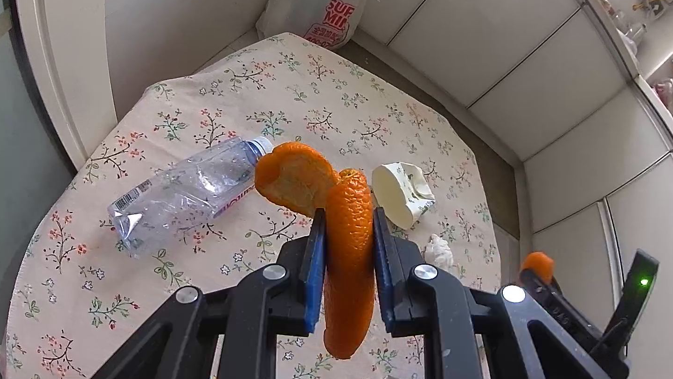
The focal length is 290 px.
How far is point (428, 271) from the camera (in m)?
0.076
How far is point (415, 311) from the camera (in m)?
0.066
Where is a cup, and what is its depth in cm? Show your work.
Pixel: (403, 193)
Edges: (388, 164), (416, 220)
Span in the image = sqrt((416 - 388)**2 + (220 - 164)**2) = 63 px
Real span ~ 8.0 cm
Depth = focal length * real span / span in the image = 290 * 8.0 / 63 = 36.8 cm
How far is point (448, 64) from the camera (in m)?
0.976
